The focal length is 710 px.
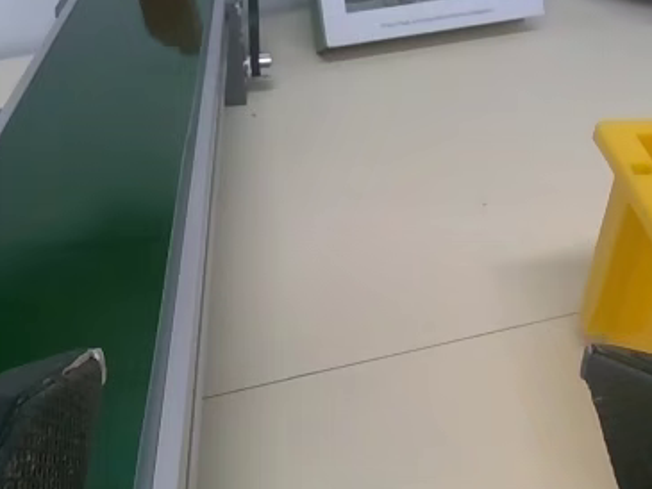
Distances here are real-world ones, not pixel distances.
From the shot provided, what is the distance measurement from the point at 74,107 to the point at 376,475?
0.207 metres

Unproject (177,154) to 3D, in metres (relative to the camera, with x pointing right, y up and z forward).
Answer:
(-0.058, 0.035, 0.276)

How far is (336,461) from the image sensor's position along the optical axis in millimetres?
243

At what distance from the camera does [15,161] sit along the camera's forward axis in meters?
0.280

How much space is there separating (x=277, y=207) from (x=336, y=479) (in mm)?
166

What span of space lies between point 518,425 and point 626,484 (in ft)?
0.552

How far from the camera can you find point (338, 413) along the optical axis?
26.1 centimetres

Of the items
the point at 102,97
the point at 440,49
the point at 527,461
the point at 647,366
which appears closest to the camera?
the point at 647,366

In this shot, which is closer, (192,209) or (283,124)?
(192,209)

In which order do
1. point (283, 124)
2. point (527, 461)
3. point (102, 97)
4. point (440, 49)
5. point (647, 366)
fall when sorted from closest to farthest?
1. point (647, 366)
2. point (527, 461)
3. point (102, 97)
4. point (283, 124)
5. point (440, 49)

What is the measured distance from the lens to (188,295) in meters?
0.208

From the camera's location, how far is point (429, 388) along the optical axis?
0.269 m

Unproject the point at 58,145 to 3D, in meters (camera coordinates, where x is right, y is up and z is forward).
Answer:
(-0.111, 0.041, 0.289)

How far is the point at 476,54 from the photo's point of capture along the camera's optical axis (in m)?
0.504

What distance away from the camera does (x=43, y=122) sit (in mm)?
306

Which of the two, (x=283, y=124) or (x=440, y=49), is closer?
(x=283, y=124)

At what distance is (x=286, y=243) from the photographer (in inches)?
13.52

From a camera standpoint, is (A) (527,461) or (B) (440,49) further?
(B) (440,49)

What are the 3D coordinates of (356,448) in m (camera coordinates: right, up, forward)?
(0.011, -0.073, 0.247)

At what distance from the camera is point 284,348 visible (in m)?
0.288

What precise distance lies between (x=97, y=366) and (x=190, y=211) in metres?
0.150

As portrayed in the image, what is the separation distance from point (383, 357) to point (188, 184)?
10.3cm

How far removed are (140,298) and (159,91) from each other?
14.7 centimetres
